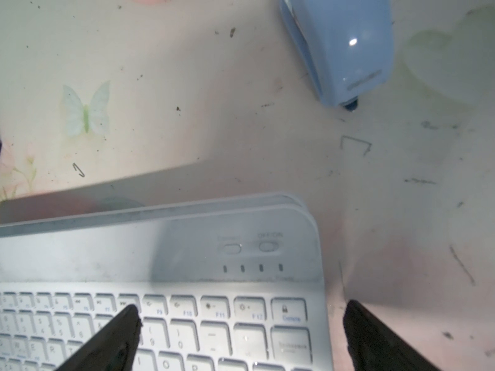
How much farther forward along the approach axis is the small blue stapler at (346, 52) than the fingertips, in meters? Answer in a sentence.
The axial distance from the jaws to the small blue stapler at (346, 52) is 0.017 m.
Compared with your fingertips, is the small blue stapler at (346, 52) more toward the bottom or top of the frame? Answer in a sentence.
The small blue stapler at (346, 52) is closer to the top edge than the fingertips.
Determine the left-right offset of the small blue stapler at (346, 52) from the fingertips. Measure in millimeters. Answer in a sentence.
The horizontal offset in the image from the tool tip to the small blue stapler at (346, 52) is 35 mm right.
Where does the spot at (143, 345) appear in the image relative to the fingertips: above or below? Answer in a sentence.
The spot at (143, 345) appears below the fingertips in the image.
